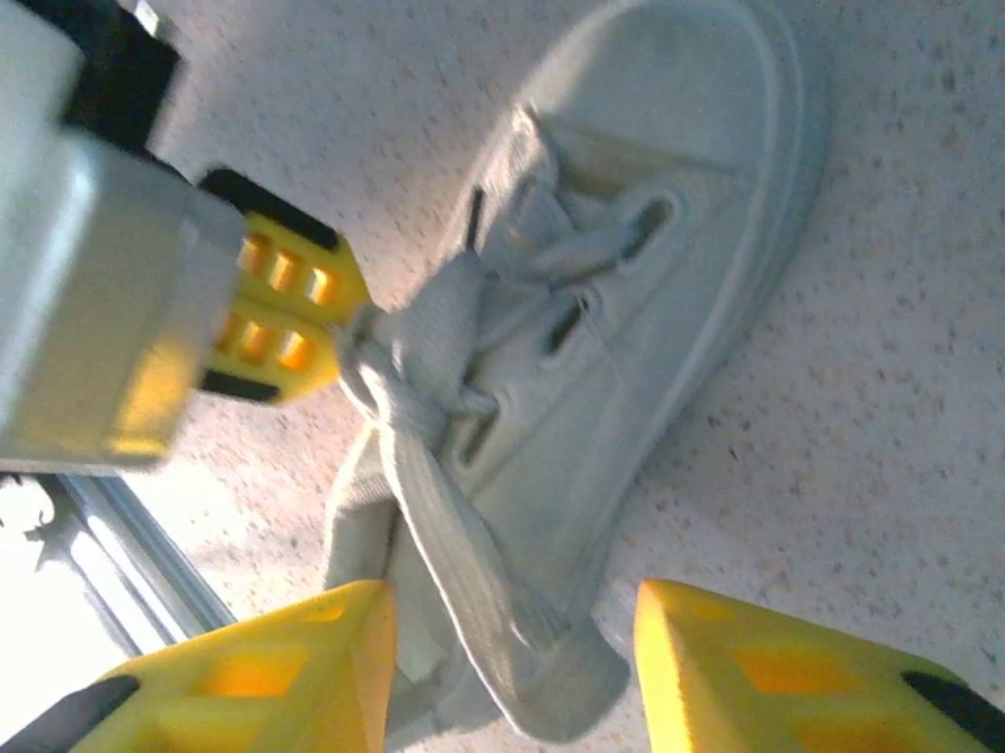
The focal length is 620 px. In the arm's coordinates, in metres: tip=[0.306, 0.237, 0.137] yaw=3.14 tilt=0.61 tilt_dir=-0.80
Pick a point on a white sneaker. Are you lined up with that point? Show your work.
White sneaker: at (650, 171)
Spot straight below the gripper: (679, 472)
Gap right in the picture: about 0.005 m (measured in the arm's xy plane; from this camera angle, the point appears left of the landing spot)
Gap up in the picture: about 0.085 m
Picture right, in the arm's axes = (cos(yaw), sin(yaw)) = (cos(3.14), sin(3.14)) = (-1.000, 0.002)
Picture up, in the arm's axes = (-sin(yaw), cos(yaw)) = (-0.002, -1.000)
Move = gap right * picture right + gap up * picture up = 0.005 * (-1.000, 0.002) + 0.085 * (-0.002, -1.000) = (-0.005, -0.085) m
Target = tip + move = (0.306, 0.237) + (-0.005, -0.085) = (0.301, 0.152) m
Distance to move = sqrt((-0.005)^2 + (-0.085)^2) = 0.085 m
Lined up (within 0.02 m)? 0.085 >= 0.02, so no
